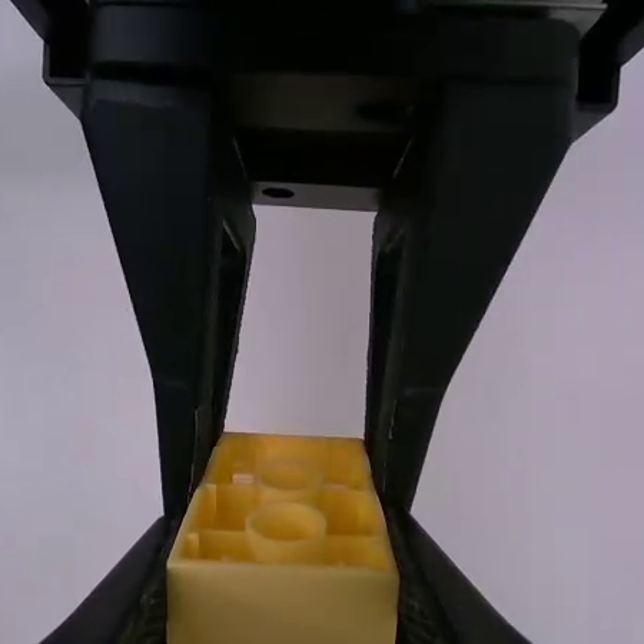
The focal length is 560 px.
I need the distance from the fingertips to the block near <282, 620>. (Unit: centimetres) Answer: 1.9
